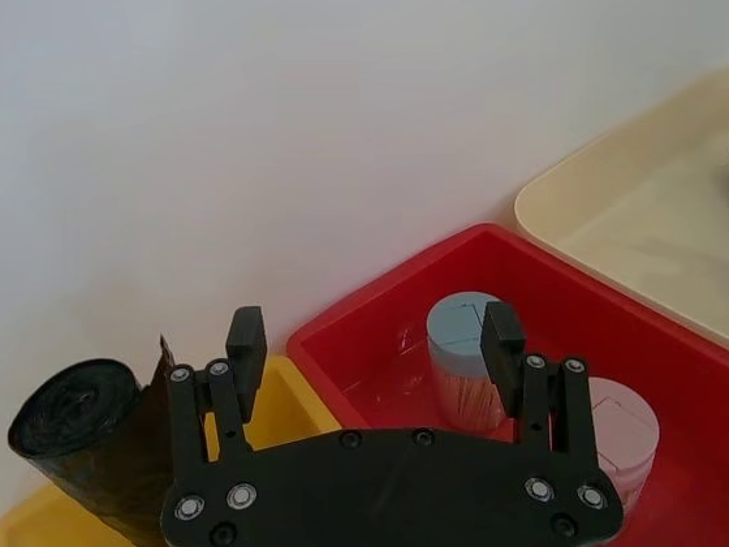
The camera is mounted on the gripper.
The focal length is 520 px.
Query: Find the garbage bag and give the pixel. Write missing for anything that's not in the picture.
Result: column 81, row 414
Query: Depth of the point at column 129, row 494 from the viewer? Answer in a sentence.
Result: In this image, the depth of the point at column 129, row 494 is roughly 0.192 metres.
Query: Give the depth of the point at column 587, row 335 relative to the camera. Answer in a sentence.
Result: The estimated depth of the point at column 587, row 335 from the camera is 0.332 metres.
